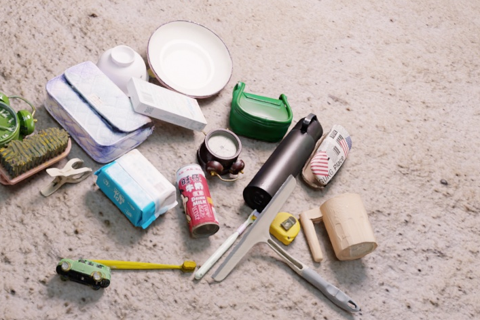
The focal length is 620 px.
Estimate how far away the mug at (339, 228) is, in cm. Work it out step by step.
Opposite edges: (333, 196), (355, 259)
True size across the view ≈ 12.6 cm
Size in pixels = √((355 − 333)² + (259 − 196)²) = 67 px
Depth = focal length × true size / size in pixels = 620 × 12.6 / 67 = 116.6 cm
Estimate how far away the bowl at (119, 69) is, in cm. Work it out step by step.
Opposite edges: (114, 47), (147, 81)
True size across the view ≈ 9.8 cm
Size in pixels = √((147 − 114)² + (81 − 47)²) = 47 px
Depth = focal length × true size / size in pixels = 620 × 9.8 / 47 = 129.3 cm
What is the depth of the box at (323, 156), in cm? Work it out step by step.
Opposite edges: (346, 129), (310, 186)
True size across the view ≈ 13.7 cm
Size in pixels = √((346 − 310)² + (186 − 129)²) = 67 px
Depth = focal length × true size / size in pixels = 620 × 13.7 / 67 = 126.8 cm
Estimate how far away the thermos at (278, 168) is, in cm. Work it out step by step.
Opposite edges: (318, 120), (251, 208)
True size across the view ≈ 21.9 cm
Size in pixels = √((318 − 251)² + (208 − 120)²) = 111 px
Depth = focal length × true size / size in pixels = 620 × 21.9 / 111 = 122.3 cm
